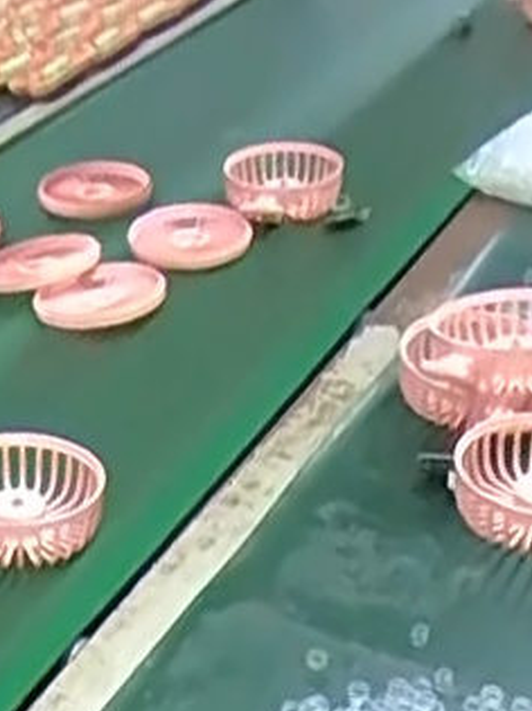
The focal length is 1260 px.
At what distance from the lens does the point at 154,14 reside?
1318mm

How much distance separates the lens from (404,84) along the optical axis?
140.6 cm

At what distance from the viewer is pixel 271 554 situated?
2.022 feet

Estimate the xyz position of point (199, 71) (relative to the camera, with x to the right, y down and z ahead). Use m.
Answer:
(-0.083, -0.338, 1.588)

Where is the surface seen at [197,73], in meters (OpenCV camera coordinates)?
(-0.085, -0.335, 1.589)

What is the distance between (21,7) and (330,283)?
22.62 inches

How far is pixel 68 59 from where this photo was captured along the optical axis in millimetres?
1228

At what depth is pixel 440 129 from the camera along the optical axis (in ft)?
4.772

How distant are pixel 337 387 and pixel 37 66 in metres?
0.617

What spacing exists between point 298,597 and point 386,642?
0.167 ft

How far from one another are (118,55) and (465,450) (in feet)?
2.374

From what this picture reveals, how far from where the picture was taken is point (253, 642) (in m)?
0.557

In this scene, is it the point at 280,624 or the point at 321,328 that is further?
the point at 321,328

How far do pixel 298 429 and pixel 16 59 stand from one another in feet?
2.146

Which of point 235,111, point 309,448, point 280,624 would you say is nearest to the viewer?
point 280,624

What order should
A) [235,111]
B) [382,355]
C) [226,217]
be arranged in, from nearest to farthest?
[382,355]
[226,217]
[235,111]

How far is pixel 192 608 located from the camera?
0.577m

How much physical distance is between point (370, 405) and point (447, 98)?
30.00 inches

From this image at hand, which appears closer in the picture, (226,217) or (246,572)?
(246,572)

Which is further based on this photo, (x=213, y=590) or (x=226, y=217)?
(x=226, y=217)

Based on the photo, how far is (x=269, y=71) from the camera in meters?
1.648

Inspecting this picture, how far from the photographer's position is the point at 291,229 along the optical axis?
94.0 cm

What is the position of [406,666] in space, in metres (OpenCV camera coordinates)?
(0.062, 0.136, 0.542)
